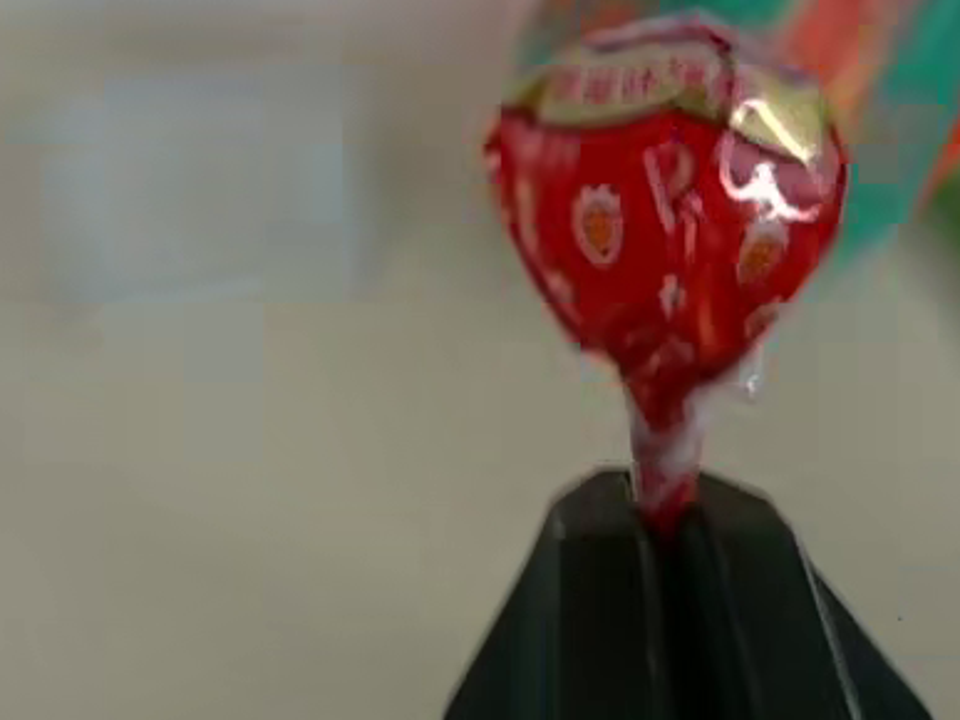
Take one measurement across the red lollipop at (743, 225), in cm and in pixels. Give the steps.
True span ≈ 2.6 cm
Edge pixels: (555, 316), (846, 176)
Span in the image = √((846 - 555)² + (316 - 176)²) = 323 px
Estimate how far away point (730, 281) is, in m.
0.073
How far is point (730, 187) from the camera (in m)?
0.072
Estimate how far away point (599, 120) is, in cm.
7.3
